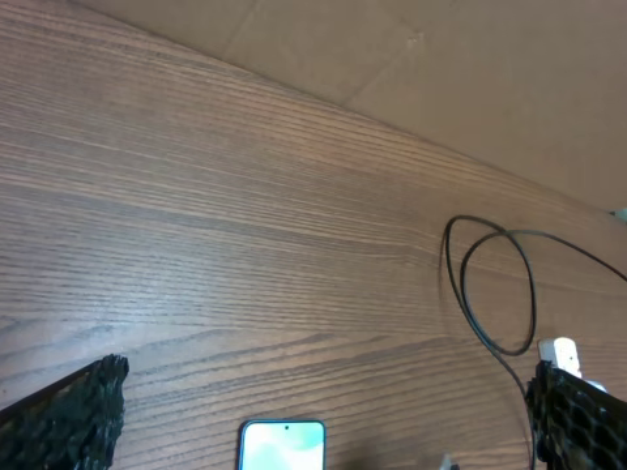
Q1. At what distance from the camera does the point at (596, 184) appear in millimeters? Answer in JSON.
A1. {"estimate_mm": 698}

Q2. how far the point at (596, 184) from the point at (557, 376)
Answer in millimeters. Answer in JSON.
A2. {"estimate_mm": 757}

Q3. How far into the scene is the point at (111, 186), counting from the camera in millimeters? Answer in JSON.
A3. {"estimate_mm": 330}

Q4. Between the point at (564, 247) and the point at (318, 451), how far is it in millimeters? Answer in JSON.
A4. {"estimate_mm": 564}

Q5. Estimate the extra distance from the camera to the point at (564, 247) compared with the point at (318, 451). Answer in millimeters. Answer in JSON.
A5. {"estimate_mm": 340}

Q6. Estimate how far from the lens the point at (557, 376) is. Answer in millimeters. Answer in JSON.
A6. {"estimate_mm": 88}

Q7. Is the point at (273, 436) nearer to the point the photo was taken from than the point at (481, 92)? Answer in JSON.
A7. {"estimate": true}

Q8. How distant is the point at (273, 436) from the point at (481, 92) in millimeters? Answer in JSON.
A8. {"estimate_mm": 413}

